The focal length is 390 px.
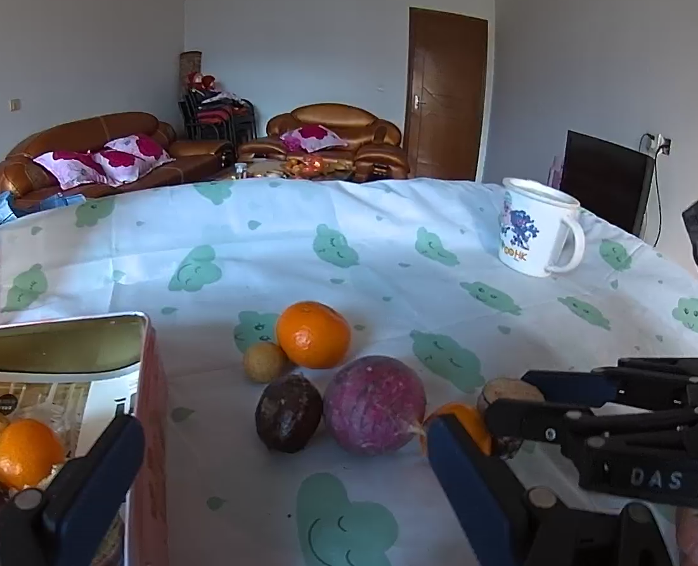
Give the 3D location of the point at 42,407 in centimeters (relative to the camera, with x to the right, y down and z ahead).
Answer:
(-18.1, 7.3, 16.9)

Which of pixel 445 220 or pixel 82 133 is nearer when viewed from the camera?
pixel 445 220

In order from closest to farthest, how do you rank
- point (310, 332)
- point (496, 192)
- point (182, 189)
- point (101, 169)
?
1. point (310, 332)
2. point (182, 189)
3. point (496, 192)
4. point (101, 169)

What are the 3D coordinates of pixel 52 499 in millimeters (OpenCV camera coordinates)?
(-60, 45, 53)

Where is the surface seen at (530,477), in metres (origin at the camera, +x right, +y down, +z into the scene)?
(0.104, 0.102, 0.177)

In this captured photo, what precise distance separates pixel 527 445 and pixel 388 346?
0.12 metres

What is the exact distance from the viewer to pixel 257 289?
0.33 m

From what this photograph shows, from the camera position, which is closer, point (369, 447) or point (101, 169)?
point (369, 447)

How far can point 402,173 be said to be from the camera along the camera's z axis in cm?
333.4

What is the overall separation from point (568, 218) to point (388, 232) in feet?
0.69

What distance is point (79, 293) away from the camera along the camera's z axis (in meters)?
0.29

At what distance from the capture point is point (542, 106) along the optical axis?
8.987ft

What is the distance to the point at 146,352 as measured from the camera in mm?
167

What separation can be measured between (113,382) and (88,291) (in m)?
0.14

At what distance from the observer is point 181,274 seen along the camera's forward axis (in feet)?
1.10

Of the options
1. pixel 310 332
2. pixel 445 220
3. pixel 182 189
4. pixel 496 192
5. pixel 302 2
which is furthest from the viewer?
pixel 302 2

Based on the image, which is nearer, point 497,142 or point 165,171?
point 165,171

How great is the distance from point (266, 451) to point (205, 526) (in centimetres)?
5.2

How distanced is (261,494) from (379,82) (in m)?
4.35

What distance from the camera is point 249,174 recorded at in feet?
6.42

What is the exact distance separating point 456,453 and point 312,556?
0.09m

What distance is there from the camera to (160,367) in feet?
0.66

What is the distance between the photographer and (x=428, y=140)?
4086mm
